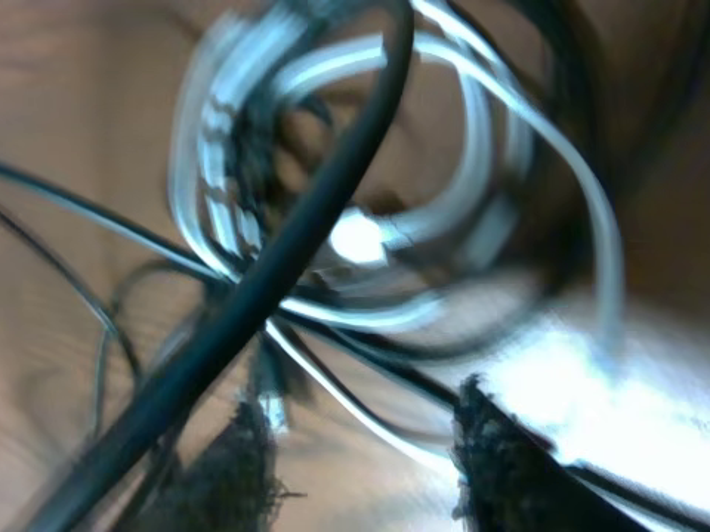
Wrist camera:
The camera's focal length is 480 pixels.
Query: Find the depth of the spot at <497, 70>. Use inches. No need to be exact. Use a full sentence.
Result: Relative to the camera, the spot at <497, 70> sits at a depth of 5 in.
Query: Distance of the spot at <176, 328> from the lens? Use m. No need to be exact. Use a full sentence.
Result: The spot at <176, 328> sits 0.23 m from the camera.
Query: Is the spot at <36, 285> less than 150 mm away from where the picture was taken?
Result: nope
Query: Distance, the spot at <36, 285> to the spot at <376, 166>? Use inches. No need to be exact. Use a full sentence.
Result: As the crow flies, the spot at <36, 285> to the spot at <376, 166> is 11 in.
